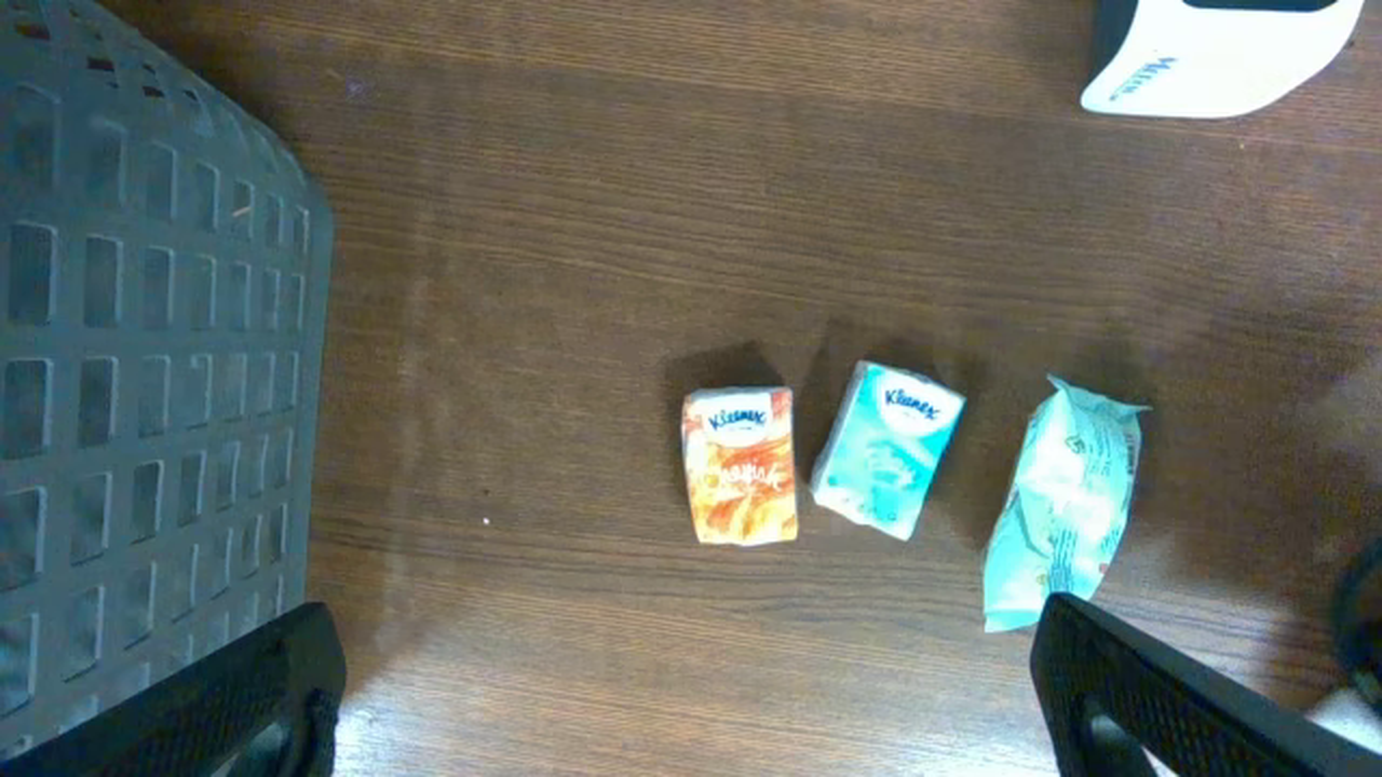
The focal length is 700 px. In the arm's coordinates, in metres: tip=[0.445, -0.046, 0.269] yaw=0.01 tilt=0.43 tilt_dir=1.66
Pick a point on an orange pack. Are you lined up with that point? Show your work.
Orange pack: pixel (737, 419)
Going straight down, the gripper lands at: (711, 446)
Error right in the image ≈ 0.012 m
Error up in the image ≈ 0.014 m
Image right, in the arm's axes = (cos(yaw), sin(yaw)) = (cos(0.01), sin(0.01)) = (1.000, 0.010)
Image up, in the arm's axes = (-sin(yaw), cos(yaw)) = (-0.010, 1.000)
Move = error right * image right + error up * image up = 0.012 * (1.000, 0.010) + 0.014 * (-0.010, 1.000) = (0.012, 0.014) m
New position = tip + move = (0.445, -0.046) + (0.012, 0.014) = (0.457, -0.032) m
Length of the move = sqrt(0.012^2 + 0.014^2) = 0.018 m
Lined up (within 0.02 m)? 0.018 < 0.02, so yes
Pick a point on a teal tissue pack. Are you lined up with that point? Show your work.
Teal tissue pack: pixel (899, 411)
Going straight down, the gripper lands at: (711, 446)
Error right in the image ≈ 0.090 m
Error up in the image ≈ 0.019 m
Image right, in the arm's axes = (cos(yaw), sin(yaw)) = (cos(0.01), sin(0.01)) = (1.000, 0.010)
Image up, in the arm's axes = (-sin(yaw), cos(yaw)) = (-0.010, 1.000)
Move = error right * image right + error up * image up = 0.090 * (1.000, 0.010) + 0.019 * (-0.010, 1.000) = (0.090, 0.020) m
New position = tip + move = (0.445, -0.046) + (0.090, 0.020) = (0.535, -0.026) m
Length of the move = sqrt(0.090^2 + 0.020^2) = 0.092 m
Lined up (within 0.02 m)? 0.092 >= 0.02, so no
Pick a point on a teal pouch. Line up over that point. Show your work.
Teal pouch: pixel (1059, 532)
Going straight down, the gripper lands at: (711, 446)
Error right in the image ≈ 0.162 m
Error up in the image ≈ -0.036 m
Image right, in the arm's axes = (cos(yaw), sin(yaw)) = (cos(0.01), sin(0.01)) = (1.000, 0.010)
Image up, in the arm's axes = (-sin(yaw), cos(yaw)) = (-0.010, 1.000)
Move = error right * image right + error up * image up = 0.162 * (1.000, 0.010) + (-0.036) * (-0.010, 1.000) = (0.162, -0.034) m
New position = tip + move = (0.445, -0.046) + (0.162, -0.034) = (0.607, -0.080) m
Length of the move = sqrt(0.162^2 + (-0.034)^2) = 0.166 m
Already lined up (within 0.02 m)? 0.166 >= 0.02, so no
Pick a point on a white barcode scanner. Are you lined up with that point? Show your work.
White barcode scanner: pixel (1197, 57)
Going straight down, the gripper lands at: (711, 446)
Error right in the image ≈ 0.210 m
Error up in the image ≈ 0.175 m
Image right, in the arm's axes = (cos(yaw), sin(yaw)) = (cos(0.01), sin(0.01)) = (1.000, 0.010)
Image up, in the arm's axes = (-sin(yaw), cos(yaw)) = (-0.010, 1.000)
Move = error right * image right + error up * image up = 0.210 * (1.000, 0.010) + 0.175 * (-0.010, 1.000) = (0.208, 0.177) m
New position = tip + move = (0.445, -0.046) + (0.208, 0.177) = (0.653, 0.131) m
Length of the move = sqrt(0.208^2 + 0.177^2) = 0.273 m
Lined up (within 0.02 m)? 0.273 >= 0.02, so no
